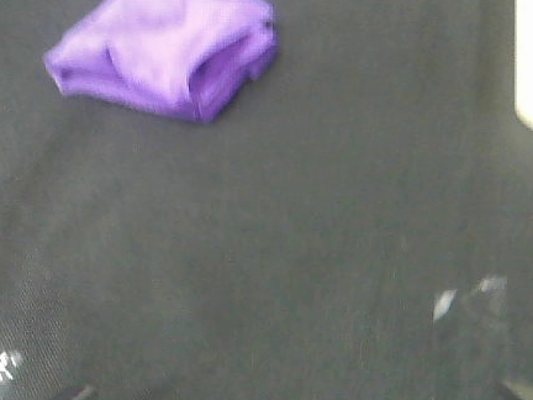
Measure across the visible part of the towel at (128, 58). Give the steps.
Actual size ≈ 19.5 cm
Edges: (45, 58), (273, 58)
Apparent size = 273 - 45 = 228 px
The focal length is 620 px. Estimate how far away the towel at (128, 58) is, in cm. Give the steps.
Depth = focal length * actual size / apparent size = 620 * 19.5 / 228 = 53.0 cm
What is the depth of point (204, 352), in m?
0.388
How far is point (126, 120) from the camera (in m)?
0.521
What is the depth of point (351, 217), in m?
0.447
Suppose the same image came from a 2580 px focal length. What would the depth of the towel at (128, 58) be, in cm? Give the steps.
Depth = focal length * actual size / apparent size = 2580 * 19.5 / 228 = 220.7 cm
